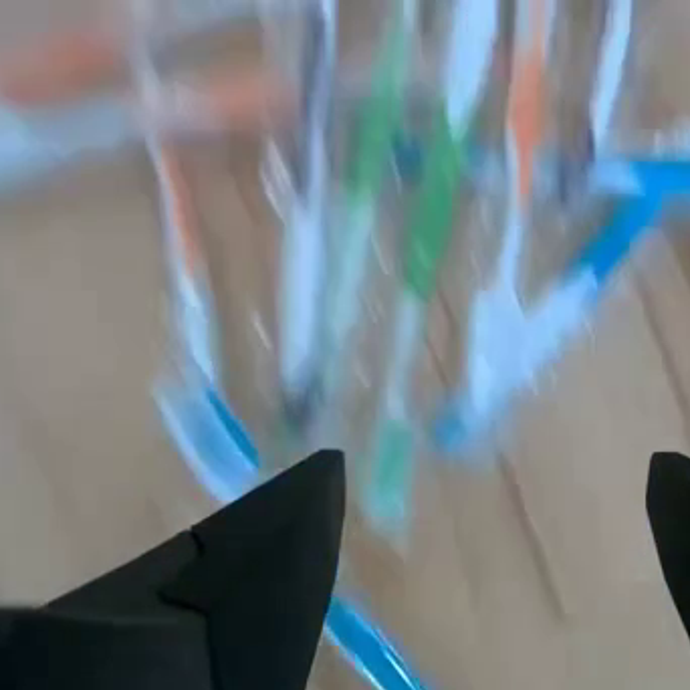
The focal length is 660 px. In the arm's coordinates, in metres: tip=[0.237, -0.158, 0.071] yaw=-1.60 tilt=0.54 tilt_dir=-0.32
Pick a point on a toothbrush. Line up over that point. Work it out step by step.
Toothbrush: at (469, 57)
Spot straight below the gripper: (424, 471)
Error right in the image ≈ 0.009 m
Error up in the image ≈ 0.122 m
Image right, in the arm's axes = (cos(yaw), sin(yaw)) = (cos(-1.60), sin(-1.60)) = (-0.029, -1.000)
Image up, in the arm's axes = (-sin(yaw), cos(yaw)) = (1.000, -0.029)
Move = error right · image right + error up · image up = 0.009 · (-0.029, -1.000) + 0.122 · (1.000, -0.029) = (0.122, -0.013) m
Target = tip + move = (0.237, -0.158) + (0.122, -0.013) = (0.359, -0.171) m
Length of the move = √(0.122² + (-0.013)²) = 0.123 m
Lined up already (within 0.02 m)? 0.123 ≥ 0.02, so no
